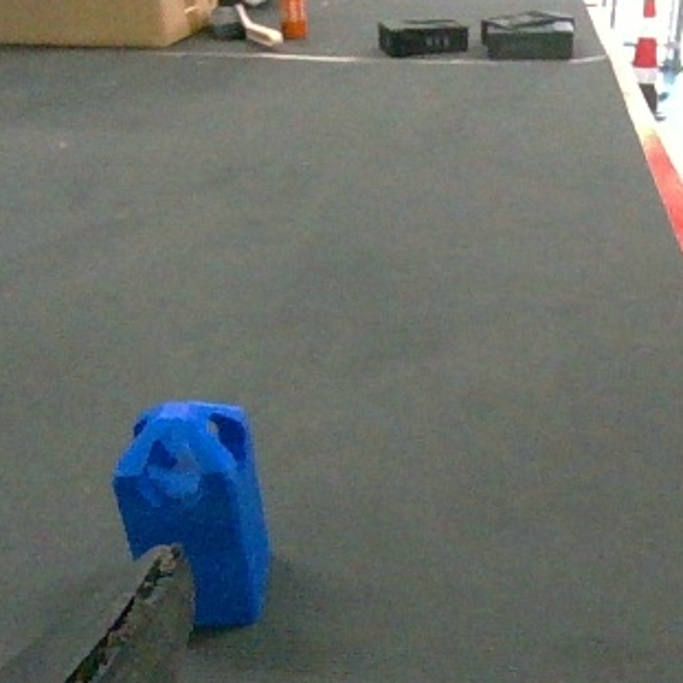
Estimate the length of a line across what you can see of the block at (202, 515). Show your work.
Physical size ≈ 5.3 cm
Edges: (125, 529), (261, 505)
Size in pixels = sqrt((261 - 125)^2 + (529 - 505)^2) = 138 px
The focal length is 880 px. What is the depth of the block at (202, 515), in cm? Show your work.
Distance from the camera = focal length * physical size / size in pixels = 880 * 5.3 / 138 = 33.8 cm
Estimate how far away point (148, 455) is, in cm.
32.3
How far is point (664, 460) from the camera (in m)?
0.477
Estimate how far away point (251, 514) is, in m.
0.357
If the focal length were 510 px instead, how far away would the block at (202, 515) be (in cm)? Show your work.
Distance from the camera = focal length * physical size / size in pixels = 510 * 5.3 / 138 = 19.6 cm
